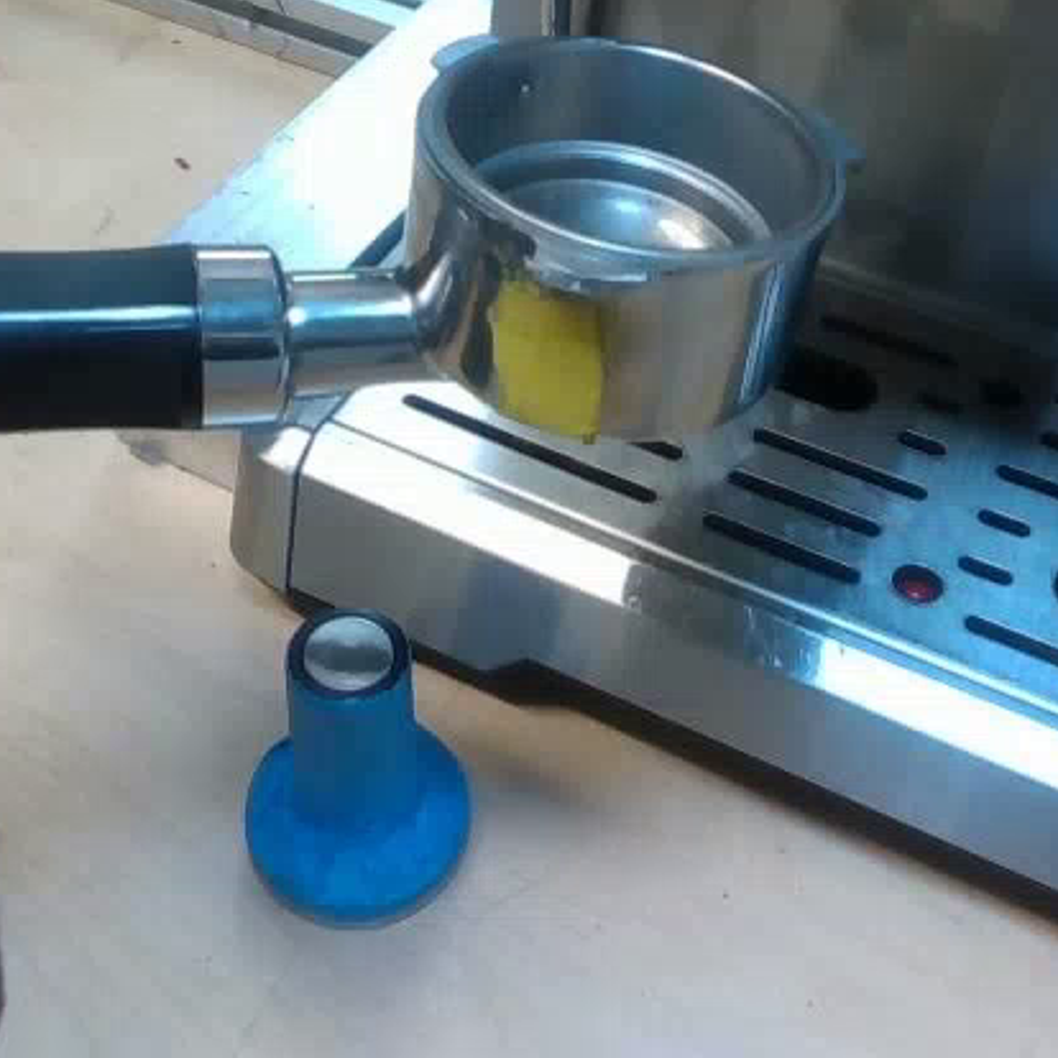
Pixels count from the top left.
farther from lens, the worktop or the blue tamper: The worktop.
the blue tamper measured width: 4.7 cm.
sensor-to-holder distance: 19.5 cm.
